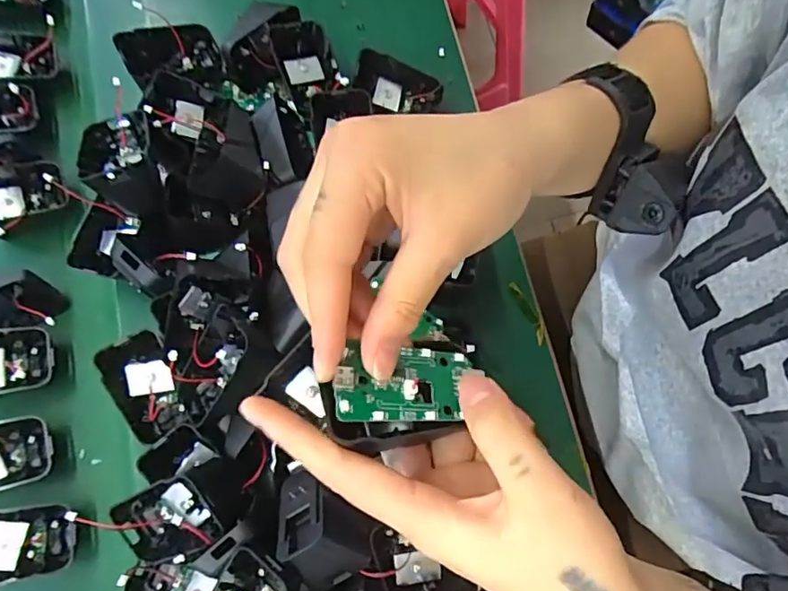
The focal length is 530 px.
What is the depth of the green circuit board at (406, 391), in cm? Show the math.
Opposite edges: (338, 367), (474, 369)
True span ~ 5.4 cm
Span in pixels = sqrt((474 - 338)**2 + (369 - 367)**2) = 136 px
Distance from the camera = focal length * true span / span in pixels = 530 * 5.4 / 136 = 21.0 cm
